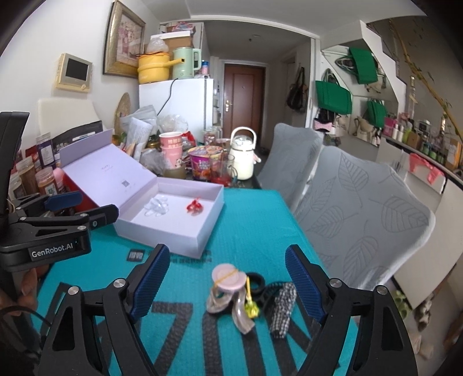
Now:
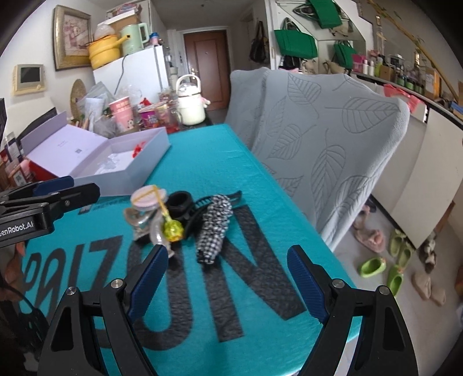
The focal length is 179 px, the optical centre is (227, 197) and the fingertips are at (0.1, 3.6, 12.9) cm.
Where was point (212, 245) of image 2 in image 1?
[285, 325]
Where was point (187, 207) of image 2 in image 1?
[262, 290]
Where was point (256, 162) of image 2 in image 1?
[309, 247]
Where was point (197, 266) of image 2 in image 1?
[268, 338]
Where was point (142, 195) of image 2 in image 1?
[224, 276]
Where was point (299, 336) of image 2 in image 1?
out of view
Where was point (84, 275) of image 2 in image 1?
[148, 335]
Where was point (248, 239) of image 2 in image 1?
[306, 320]
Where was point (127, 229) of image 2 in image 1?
[197, 297]
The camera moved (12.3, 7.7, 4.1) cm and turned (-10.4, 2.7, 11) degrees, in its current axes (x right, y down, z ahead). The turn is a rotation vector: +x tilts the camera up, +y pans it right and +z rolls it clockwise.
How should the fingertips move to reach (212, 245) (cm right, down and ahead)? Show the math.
Match in image 1: (285, 325)
Lens distortion: too large to triangulate
Depth by eye ≈ 19.5 cm
Right of the camera ≈ -1.7 cm
Down from the camera ≈ 5.4 cm
Offset = (right, down, depth) - fingertips = (-1.7, 5.4, 19.5) - (0.1, 3.6, 12.9) = (-1.8, 1.8, 6.6) cm
Would closing now pinch that exact spot? no
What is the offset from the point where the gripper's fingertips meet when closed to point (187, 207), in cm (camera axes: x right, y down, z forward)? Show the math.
Match in image 1: (262, 290)
Lens distortion: too large to triangulate
Depth by eye ≈ 24.4 cm
Right of the camera ≈ -5.6 cm
Down from the camera ≈ 1.4 cm
Offset = (right, down, depth) - fingertips = (-5.6, 1.4, 24.4) - (0.1, 3.6, 12.9) = (-5.7, -2.2, 11.5) cm
Would closing now pinch that exact spot? no
